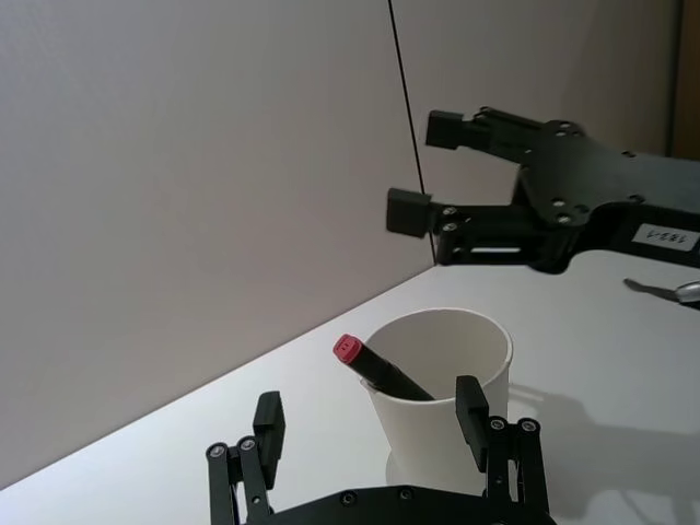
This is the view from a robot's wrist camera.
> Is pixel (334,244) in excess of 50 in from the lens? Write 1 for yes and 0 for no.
0
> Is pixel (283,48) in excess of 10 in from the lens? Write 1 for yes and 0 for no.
1
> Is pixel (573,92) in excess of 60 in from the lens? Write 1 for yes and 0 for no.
0
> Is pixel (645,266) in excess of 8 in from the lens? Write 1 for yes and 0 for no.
1
